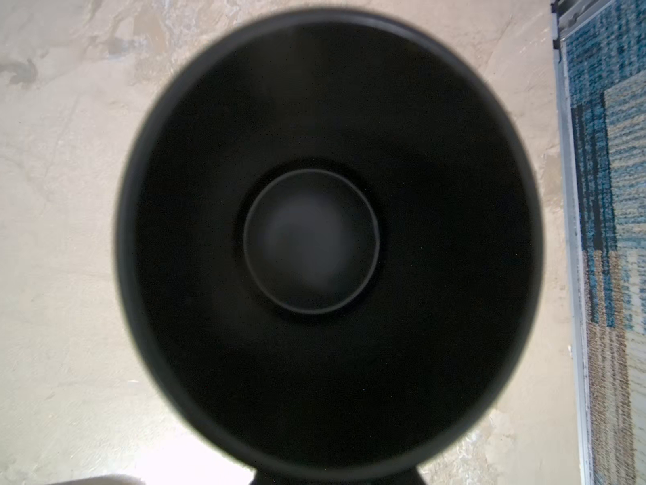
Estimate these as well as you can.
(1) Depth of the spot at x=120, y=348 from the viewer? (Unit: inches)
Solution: 6.9
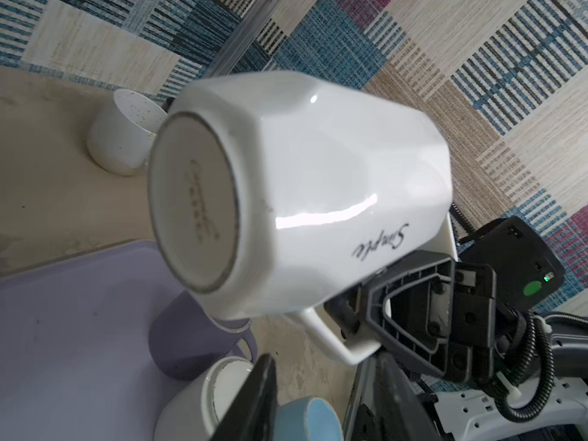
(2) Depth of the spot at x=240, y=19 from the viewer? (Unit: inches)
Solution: 28.0
